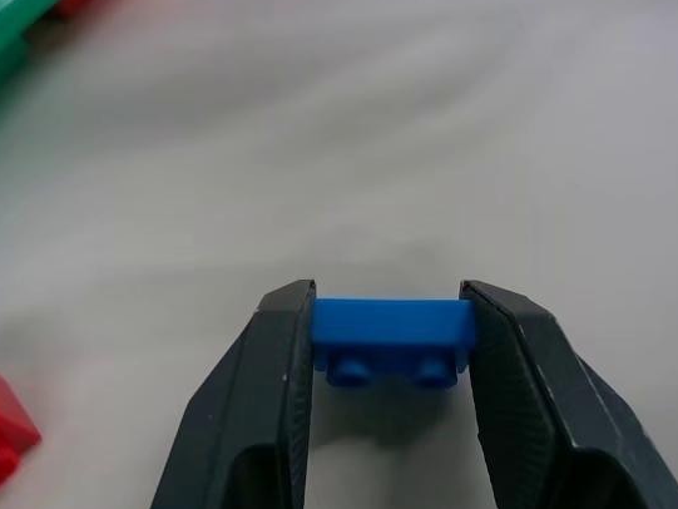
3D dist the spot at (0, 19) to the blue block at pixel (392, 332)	15.6 cm
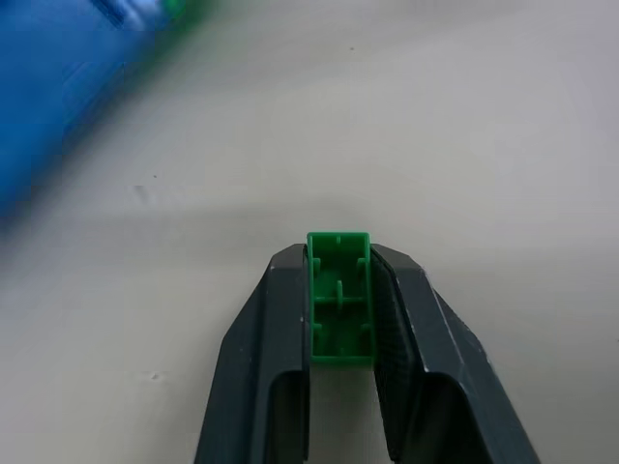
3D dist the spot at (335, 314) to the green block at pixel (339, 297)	0.4 cm
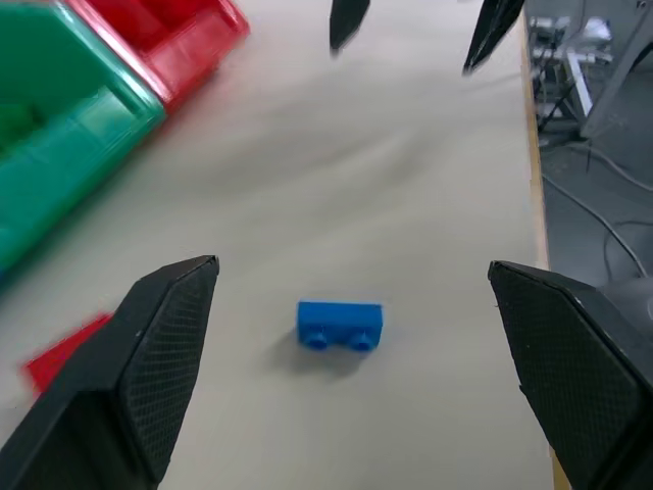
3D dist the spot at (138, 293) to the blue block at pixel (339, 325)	9.7 cm
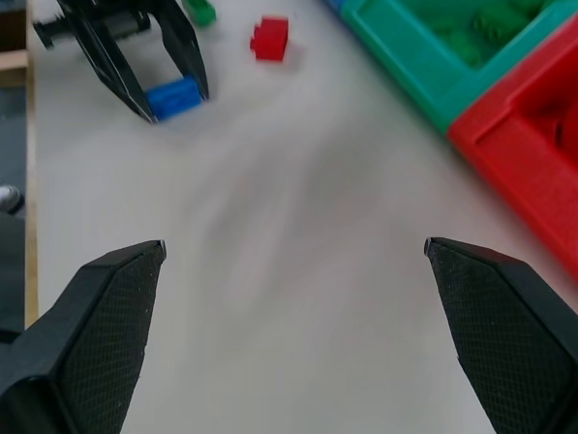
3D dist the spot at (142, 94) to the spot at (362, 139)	13.0 cm
